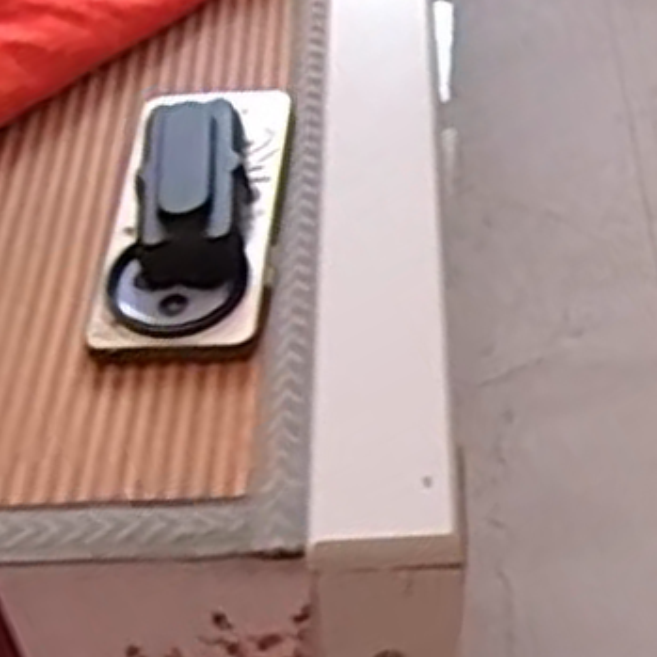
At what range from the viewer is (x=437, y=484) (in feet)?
1.787

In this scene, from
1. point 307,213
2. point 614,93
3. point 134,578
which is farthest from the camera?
point 614,93

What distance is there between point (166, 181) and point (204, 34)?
0.516ft

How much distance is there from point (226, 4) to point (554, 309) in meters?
0.490

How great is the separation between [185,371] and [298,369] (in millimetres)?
51

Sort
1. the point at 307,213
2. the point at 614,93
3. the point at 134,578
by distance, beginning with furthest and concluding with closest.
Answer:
the point at 614,93 → the point at 307,213 → the point at 134,578

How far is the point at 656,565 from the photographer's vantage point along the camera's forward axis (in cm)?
102.0

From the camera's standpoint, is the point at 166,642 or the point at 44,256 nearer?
the point at 166,642

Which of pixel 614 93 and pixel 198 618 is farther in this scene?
pixel 614 93

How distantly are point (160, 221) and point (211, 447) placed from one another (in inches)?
4.34

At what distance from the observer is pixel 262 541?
55.8cm

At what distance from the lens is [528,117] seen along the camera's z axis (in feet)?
4.331

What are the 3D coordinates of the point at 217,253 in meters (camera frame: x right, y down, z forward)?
(-0.050, -0.034, 0.632)

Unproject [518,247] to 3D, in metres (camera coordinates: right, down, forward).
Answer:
(0.168, -0.072, 1.216)

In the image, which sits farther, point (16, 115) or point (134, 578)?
point (16, 115)

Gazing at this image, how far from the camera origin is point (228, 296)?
0.633 m

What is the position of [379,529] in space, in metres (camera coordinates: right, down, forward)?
(0.020, 0.078, 0.537)

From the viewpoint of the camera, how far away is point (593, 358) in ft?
3.729

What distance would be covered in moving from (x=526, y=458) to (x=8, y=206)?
508 millimetres

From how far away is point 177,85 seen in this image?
747 mm

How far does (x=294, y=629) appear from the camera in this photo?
60.1 cm

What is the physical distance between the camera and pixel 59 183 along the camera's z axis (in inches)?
28.00

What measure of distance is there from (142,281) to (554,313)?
0.590m
